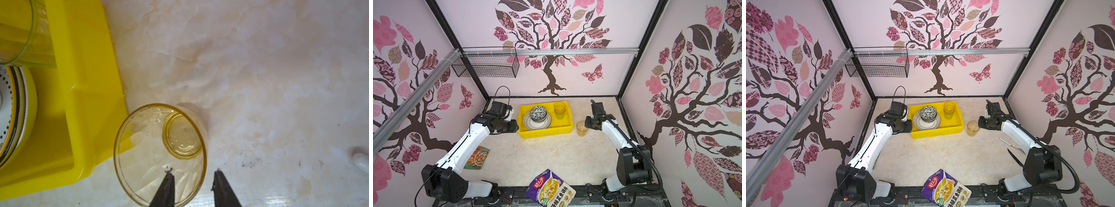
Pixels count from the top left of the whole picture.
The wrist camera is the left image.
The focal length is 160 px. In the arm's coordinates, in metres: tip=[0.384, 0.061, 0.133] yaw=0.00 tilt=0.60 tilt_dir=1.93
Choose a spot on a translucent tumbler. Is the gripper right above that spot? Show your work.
Translucent tumbler: pixel (6, 27)
Spot straight below the gripper: (212, 138)
Offset right in the picture ~ -0.173 m
Offset up in the picture ~ 0.108 m
Picture right, in the arm's axes = (cos(yaw), sin(yaw)) = (cos(0.00), sin(0.00)) = (1.000, 0.000)
Picture up, in the arm's axes = (-sin(yaw), cos(yaw)) = (0.000, 1.000)
Move = offset right * picture right + offset up * picture up = -0.173 * (1.000, 0.000) + 0.108 * (0.000, 1.000) = (-0.173, 0.108) m
Target = tip + move = (0.384, 0.061) + (-0.173, 0.108) = (0.211, 0.169) m
Length of the move = sqrt((-0.173)**2 + 0.108**2) = 0.204 m
Lined up (within 0.02 m)? 0.204 >= 0.02, so no
